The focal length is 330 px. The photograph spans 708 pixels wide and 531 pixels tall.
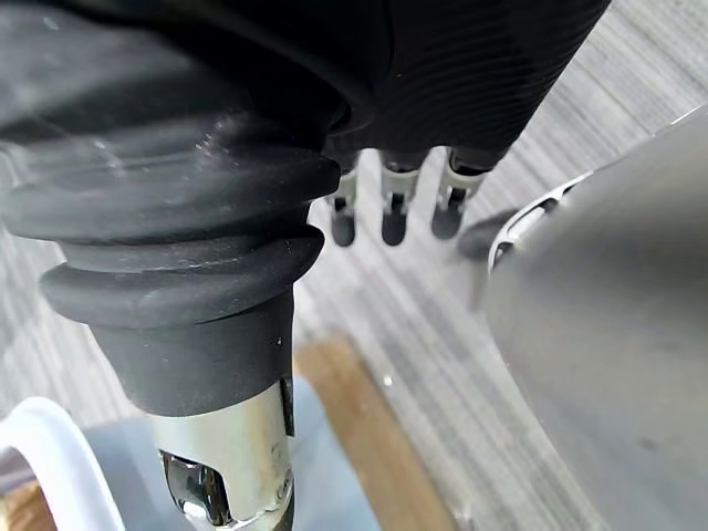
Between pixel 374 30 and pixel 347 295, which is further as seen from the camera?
pixel 347 295

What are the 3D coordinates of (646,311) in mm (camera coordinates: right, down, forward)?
(89, 9, 98)

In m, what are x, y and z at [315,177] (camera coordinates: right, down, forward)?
(-0.006, -0.020, 0.066)

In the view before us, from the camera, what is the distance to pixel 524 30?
71 mm

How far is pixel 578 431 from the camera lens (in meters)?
0.118

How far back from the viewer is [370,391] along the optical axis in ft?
1.930

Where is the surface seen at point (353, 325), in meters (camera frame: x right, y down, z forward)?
(0.015, 0.085, 0.616)

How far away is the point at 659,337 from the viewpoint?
0.094m

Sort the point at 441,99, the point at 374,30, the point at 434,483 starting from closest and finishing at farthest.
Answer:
the point at 374,30 < the point at 441,99 < the point at 434,483

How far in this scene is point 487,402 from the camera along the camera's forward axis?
0.546m

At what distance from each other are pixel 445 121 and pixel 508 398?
0.555 meters

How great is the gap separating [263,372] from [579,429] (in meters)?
0.115

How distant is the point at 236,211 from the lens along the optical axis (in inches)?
2.18

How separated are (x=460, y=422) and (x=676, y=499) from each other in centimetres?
49.7

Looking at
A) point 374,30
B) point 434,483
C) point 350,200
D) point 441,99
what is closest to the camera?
point 374,30

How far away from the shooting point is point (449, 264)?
58.6cm

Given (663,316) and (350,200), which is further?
(350,200)

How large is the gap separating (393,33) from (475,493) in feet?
2.101

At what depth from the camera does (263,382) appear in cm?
7.5

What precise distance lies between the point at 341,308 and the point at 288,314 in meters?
0.552

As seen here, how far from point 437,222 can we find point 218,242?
15.2 centimetres

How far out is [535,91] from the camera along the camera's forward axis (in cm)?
9.1
